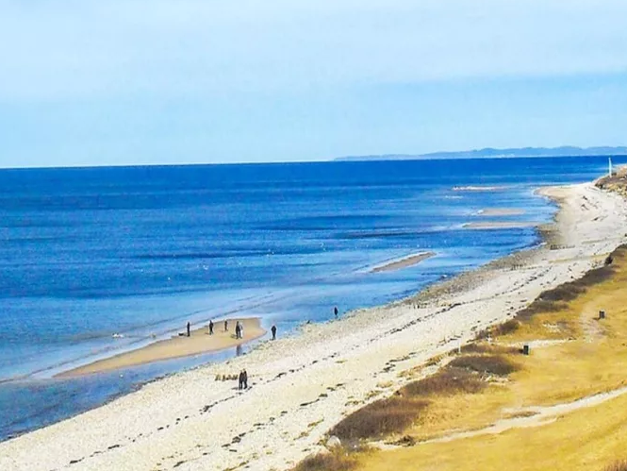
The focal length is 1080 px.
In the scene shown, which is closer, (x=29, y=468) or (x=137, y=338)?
(x=29, y=468)

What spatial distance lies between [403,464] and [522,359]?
1293 cm

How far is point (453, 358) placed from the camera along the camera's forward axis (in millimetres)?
37494

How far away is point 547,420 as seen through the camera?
27248 mm

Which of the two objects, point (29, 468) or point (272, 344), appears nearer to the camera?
point (29, 468)

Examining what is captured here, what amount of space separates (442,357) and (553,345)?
13.3 ft

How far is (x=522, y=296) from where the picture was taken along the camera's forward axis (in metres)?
57.0

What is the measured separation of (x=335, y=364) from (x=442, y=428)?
13.4 m

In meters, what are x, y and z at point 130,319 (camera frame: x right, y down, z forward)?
(-9.87, 4.56, 60.89)

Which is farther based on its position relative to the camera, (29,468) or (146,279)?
(146,279)

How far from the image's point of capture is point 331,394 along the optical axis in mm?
35255

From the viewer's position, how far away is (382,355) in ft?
138

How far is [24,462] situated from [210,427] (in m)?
5.13

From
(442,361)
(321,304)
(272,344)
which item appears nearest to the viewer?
(442,361)

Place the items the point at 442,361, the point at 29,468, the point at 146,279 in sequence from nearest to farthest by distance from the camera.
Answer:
the point at 29,468 → the point at 442,361 → the point at 146,279

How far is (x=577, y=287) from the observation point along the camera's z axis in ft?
176

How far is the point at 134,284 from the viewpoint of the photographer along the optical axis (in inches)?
3028

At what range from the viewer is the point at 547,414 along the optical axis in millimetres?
28077

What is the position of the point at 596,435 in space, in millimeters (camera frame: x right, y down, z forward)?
(6155, 4361, 23262)

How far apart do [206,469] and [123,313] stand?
3680cm

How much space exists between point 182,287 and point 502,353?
4093 centimetres

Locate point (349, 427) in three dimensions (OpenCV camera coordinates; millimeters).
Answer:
(979, 5045, 28874)

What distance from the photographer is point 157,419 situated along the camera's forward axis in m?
34.8
